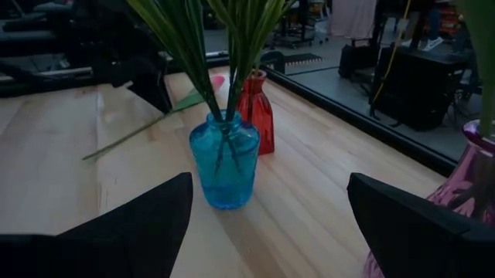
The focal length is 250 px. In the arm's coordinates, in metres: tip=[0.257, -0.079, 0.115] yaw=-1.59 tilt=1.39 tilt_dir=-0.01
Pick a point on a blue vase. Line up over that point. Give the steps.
Blue vase: at (224, 157)
Spot straight below the gripper: below the image
Error right in the image ≈ -0.036 m
Error up in the image ≈ 0.110 m
Image right, in the arm's axes = (cos(yaw), sin(yaw)) = (cos(-1.59), sin(-1.59)) = (-0.019, -1.000)
Image up, in the arm's axes = (-sin(yaw), cos(yaw)) = (1.000, -0.019)
Move = error right × image right + error up × image up = -0.036 × (-0.019, -1.000) + 0.110 × (1.000, -0.019) = (0.111, 0.034) m
Target = tip + move = (0.257, -0.079) + (0.111, 0.034) = (0.368, -0.045) m
Distance to move = √(0.111² + 0.034²) = 0.116 m
Lined up before the move (within 0.02 m)? 0.116 ≥ 0.02, so no
